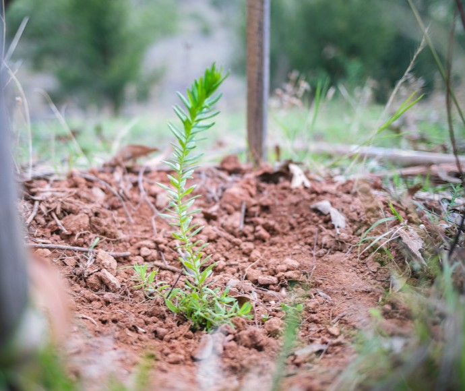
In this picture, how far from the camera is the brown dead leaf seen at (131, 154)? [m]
0.825 m
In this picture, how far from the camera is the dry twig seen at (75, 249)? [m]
0.566 m
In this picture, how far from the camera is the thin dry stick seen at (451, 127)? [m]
0.466 m
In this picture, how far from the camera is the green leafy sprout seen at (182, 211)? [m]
0.500 m
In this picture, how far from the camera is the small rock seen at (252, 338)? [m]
0.472 m
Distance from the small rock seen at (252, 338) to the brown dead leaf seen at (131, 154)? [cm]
43.8 cm
